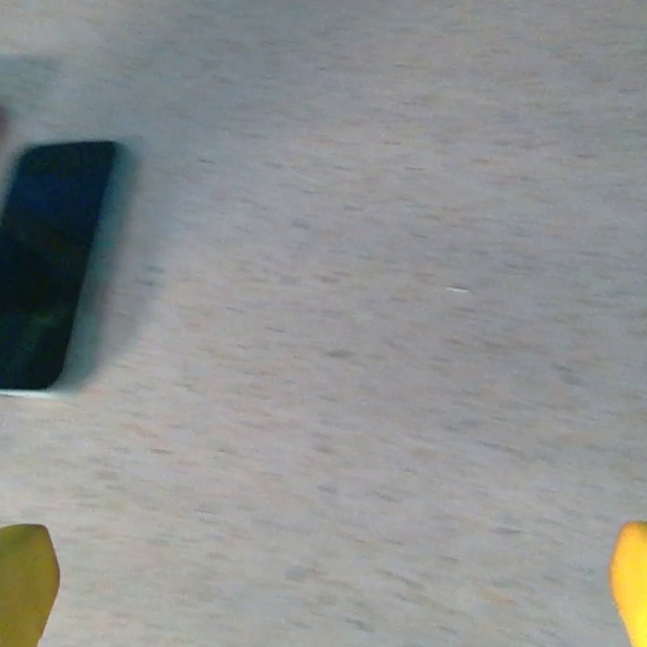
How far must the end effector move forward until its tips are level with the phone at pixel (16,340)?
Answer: 18.1 cm.
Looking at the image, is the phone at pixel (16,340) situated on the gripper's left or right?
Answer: Left.
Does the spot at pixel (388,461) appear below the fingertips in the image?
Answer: No.
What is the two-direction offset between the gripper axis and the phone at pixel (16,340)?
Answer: Left by 15.6 cm and down by 4.8 cm.
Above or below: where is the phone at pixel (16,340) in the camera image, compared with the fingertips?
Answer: Above.
